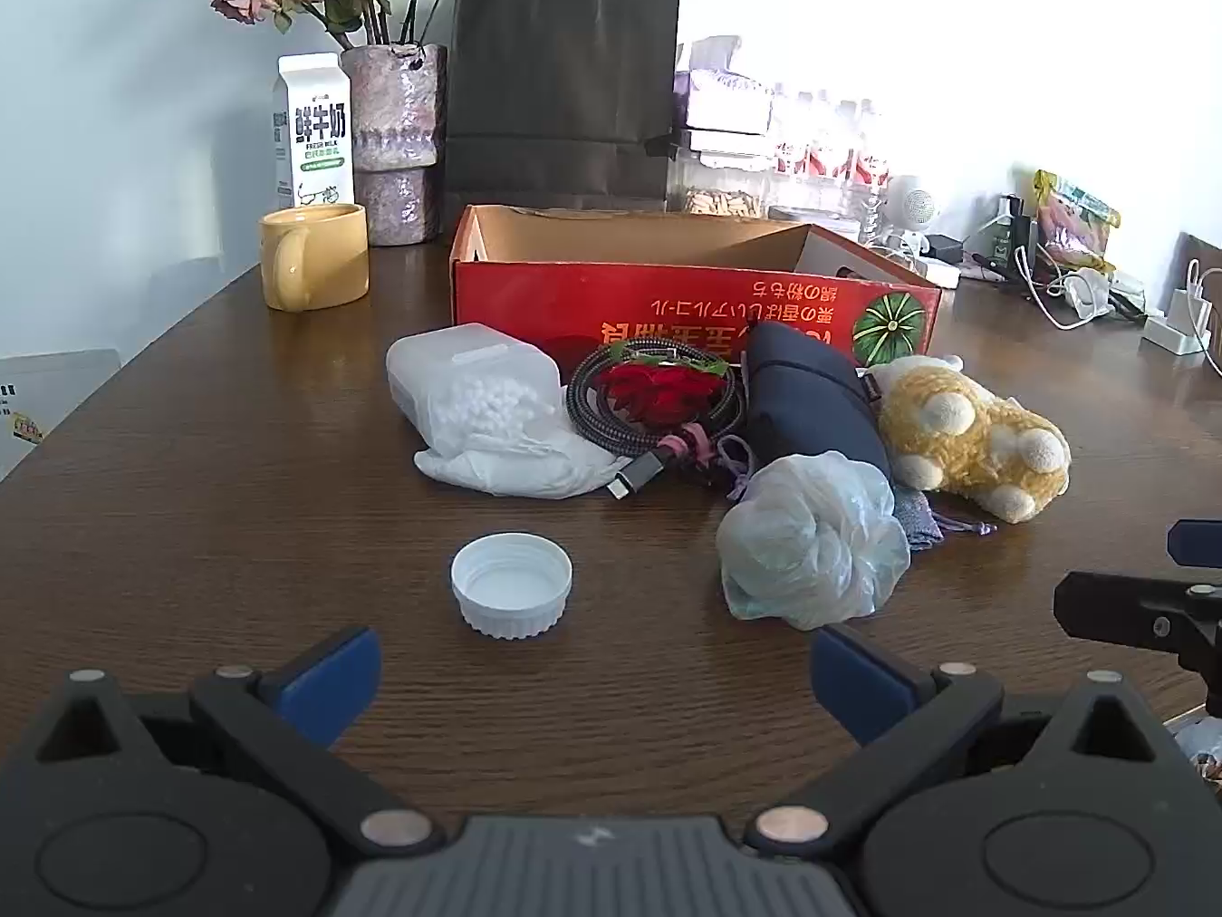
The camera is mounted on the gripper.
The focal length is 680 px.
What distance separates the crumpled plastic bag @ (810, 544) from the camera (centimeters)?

21.1 centimeters

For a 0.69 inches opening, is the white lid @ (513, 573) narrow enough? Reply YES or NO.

NO

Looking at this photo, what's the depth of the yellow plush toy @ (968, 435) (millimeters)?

285 millimeters

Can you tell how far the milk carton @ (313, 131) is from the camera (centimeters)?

61.5 centimeters

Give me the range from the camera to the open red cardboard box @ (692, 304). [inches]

15.9 inches

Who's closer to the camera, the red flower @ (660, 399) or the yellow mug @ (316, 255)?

the red flower

